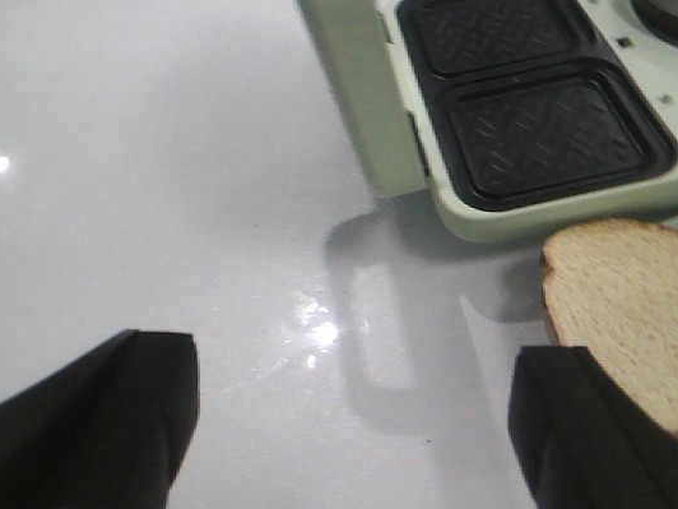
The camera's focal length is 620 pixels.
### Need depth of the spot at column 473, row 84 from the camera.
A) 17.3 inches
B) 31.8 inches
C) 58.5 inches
A) 17.3 inches

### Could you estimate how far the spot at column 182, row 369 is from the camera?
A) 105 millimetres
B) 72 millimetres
A) 105 millimetres

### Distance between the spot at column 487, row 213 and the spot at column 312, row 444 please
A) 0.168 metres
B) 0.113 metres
A) 0.168 metres

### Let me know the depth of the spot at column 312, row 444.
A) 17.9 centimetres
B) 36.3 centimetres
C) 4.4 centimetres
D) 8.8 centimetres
B) 36.3 centimetres

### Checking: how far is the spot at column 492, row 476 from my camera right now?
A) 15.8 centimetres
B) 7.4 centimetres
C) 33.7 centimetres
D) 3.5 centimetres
C) 33.7 centimetres

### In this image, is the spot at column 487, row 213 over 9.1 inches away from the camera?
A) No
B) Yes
B) Yes

